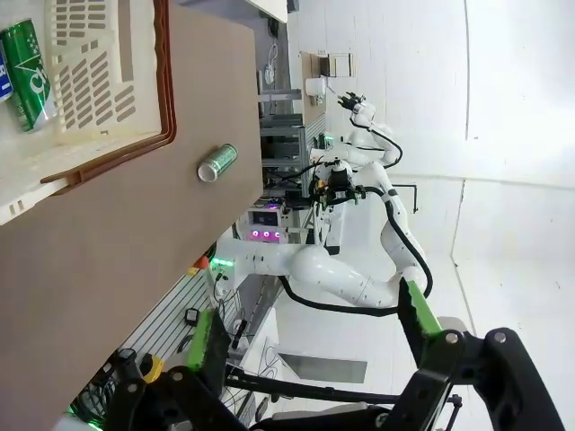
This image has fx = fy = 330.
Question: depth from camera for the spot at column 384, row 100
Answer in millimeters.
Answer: 4198 millimeters.

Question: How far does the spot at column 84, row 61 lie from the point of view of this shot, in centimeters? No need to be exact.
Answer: 29 centimeters.

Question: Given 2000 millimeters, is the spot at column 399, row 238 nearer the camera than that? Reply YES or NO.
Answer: YES.

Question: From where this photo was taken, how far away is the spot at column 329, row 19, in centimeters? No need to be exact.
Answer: 393 centimeters.

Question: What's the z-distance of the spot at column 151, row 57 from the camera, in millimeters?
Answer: 272 millimeters.

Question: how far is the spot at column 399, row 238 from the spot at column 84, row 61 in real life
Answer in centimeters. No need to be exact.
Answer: 98 centimeters.

